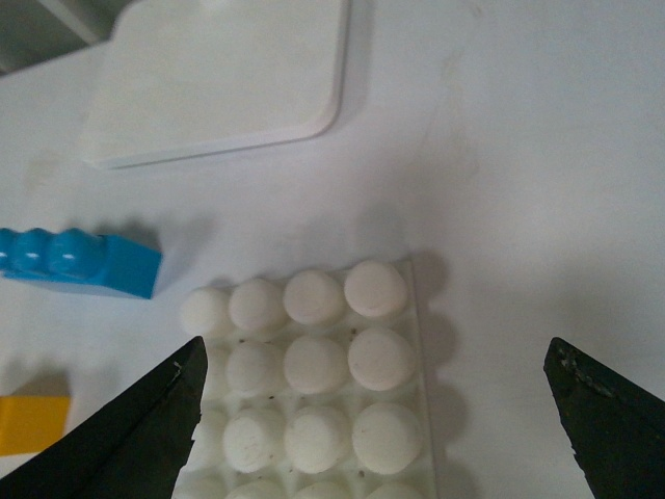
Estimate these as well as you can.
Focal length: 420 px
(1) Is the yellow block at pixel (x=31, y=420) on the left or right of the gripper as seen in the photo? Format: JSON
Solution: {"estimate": "left"}
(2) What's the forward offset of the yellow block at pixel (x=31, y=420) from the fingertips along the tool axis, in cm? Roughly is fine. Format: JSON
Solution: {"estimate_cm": 8}
